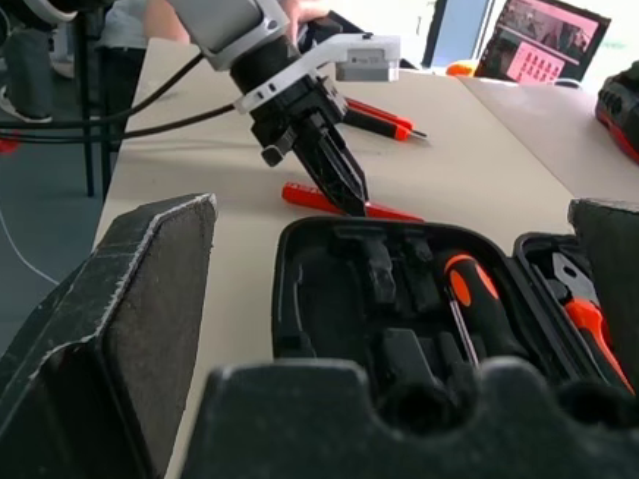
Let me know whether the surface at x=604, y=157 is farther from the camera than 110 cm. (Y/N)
N
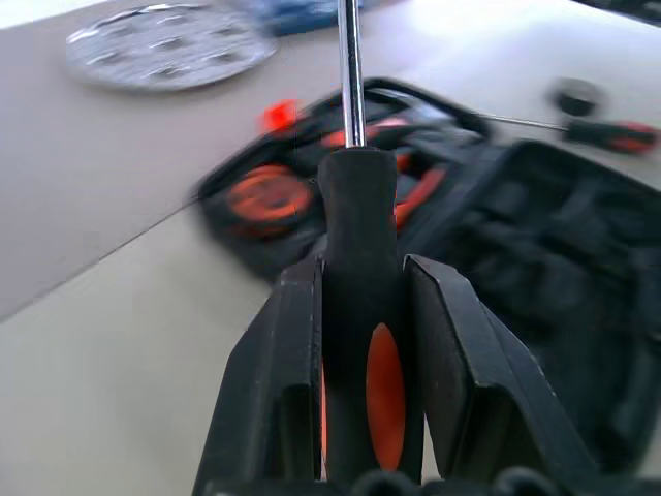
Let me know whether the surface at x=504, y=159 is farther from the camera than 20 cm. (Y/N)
Y
